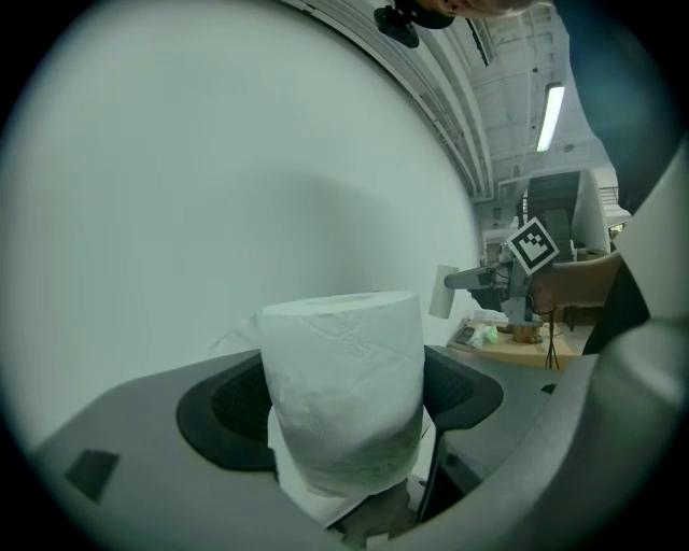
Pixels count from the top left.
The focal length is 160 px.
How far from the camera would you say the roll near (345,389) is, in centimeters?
5.4
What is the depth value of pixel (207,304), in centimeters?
19.4
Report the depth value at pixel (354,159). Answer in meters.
0.386
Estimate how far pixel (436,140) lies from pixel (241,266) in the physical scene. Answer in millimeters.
1703
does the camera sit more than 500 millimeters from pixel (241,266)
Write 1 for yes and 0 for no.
0
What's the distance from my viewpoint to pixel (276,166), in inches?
10.2
